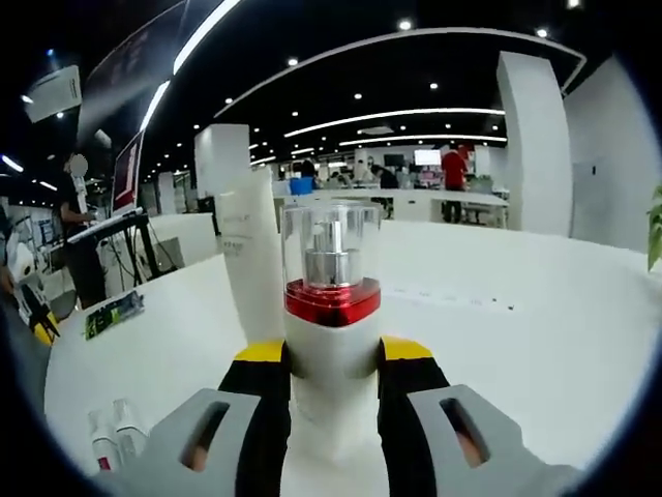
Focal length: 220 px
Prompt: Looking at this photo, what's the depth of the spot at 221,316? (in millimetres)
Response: I'd estimate 293mm.

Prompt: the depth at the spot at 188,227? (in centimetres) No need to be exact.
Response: 169cm.

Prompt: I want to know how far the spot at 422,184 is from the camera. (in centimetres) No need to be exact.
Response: I'd estimate 469cm.

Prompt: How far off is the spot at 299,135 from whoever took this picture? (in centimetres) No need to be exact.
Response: That's 522cm.

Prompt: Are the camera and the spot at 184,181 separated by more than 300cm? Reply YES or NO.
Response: YES

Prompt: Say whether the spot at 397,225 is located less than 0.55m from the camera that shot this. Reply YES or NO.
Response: NO

